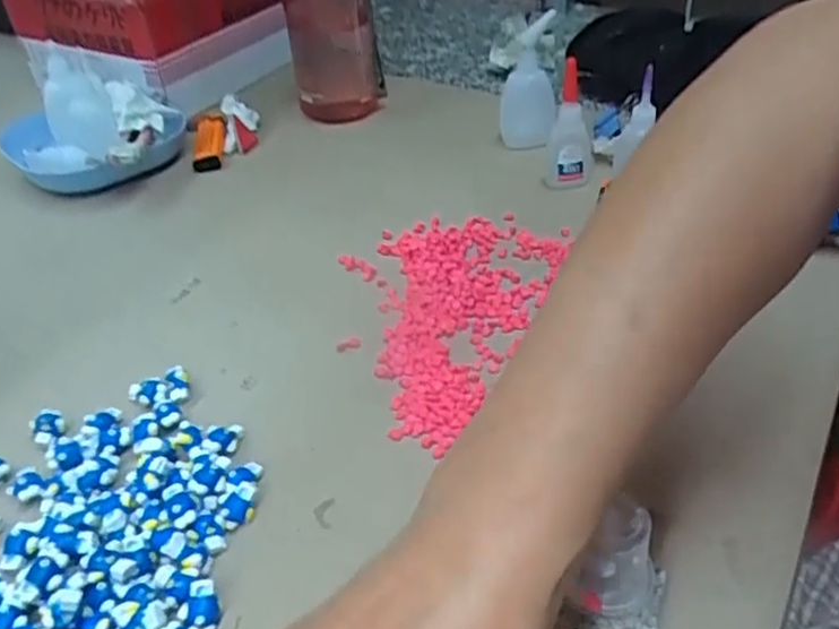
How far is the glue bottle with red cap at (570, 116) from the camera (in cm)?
57.6
